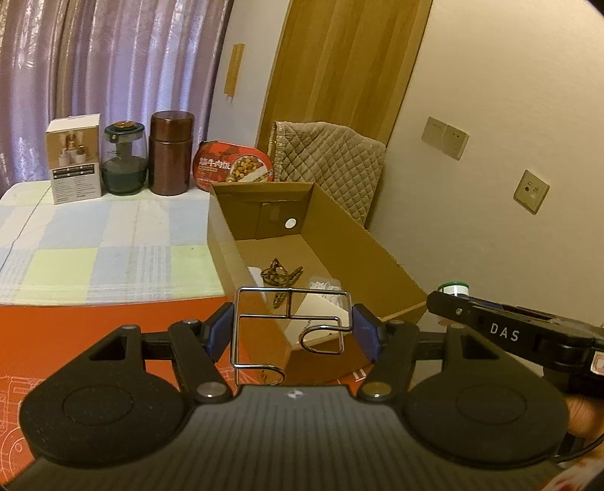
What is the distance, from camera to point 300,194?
55.6cm

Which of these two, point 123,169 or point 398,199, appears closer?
point 123,169

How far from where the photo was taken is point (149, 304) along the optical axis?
1.266ft

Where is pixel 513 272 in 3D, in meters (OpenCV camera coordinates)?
(0.602, 0.085, 0.603)

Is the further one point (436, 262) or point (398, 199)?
point (398, 199)

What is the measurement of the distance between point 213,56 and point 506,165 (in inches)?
54.02

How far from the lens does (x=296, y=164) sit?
802mm

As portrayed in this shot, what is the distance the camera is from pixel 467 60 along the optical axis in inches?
24.56

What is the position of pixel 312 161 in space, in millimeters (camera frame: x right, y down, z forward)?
(51, -237, 818)

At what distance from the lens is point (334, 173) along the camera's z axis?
87.4 cm

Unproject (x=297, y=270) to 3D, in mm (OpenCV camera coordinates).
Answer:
(5, 54, 512)

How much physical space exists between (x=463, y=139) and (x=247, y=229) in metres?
0.684

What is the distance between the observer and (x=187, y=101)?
1324mm

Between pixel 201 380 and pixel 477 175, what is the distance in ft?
2.836

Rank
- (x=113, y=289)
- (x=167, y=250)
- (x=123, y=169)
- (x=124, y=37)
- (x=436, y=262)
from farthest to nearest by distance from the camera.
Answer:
(x=124, y=37) → (x=436, y=262) → (x=123, y=169) → (x=167, y=250) → (x=113, y=289)

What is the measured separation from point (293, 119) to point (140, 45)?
99.3 centimetres

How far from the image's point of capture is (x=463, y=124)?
0.697 meters

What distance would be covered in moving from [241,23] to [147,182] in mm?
797

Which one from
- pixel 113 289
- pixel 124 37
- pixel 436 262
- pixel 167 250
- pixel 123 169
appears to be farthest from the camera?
pixel 124 37

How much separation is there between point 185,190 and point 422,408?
707 mm

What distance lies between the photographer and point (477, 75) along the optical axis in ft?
1.992

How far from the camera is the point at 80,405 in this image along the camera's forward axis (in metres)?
0.043

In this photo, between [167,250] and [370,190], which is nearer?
[167,250]
